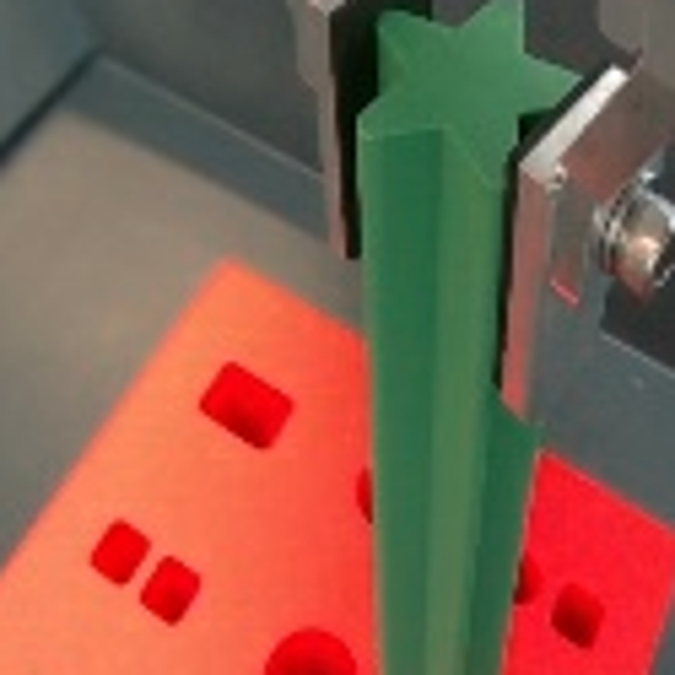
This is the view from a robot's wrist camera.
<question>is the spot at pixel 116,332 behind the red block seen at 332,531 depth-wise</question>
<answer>Yes</answer>
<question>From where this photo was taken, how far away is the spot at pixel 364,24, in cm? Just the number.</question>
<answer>13.2</answer>
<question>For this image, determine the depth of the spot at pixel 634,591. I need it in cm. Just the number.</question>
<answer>32.0</answer>
